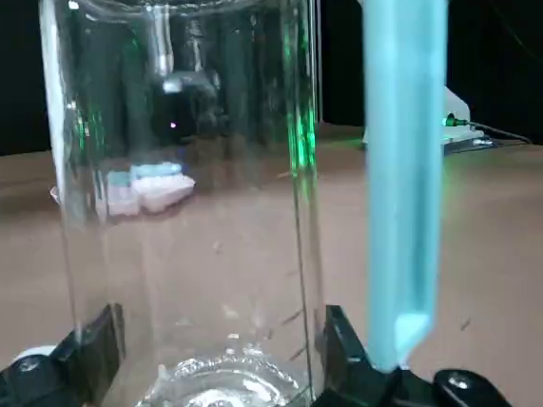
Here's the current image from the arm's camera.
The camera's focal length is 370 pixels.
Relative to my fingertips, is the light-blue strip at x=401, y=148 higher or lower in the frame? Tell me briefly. In the frame, the light-blue strip at x=401, y=148 appears higher than the fingertips.
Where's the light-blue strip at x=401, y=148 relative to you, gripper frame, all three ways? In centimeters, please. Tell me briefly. Estimate: 4.8 cm right, 6.9 cm up and 5.8 cm back.
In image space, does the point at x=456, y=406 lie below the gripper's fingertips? Yes.
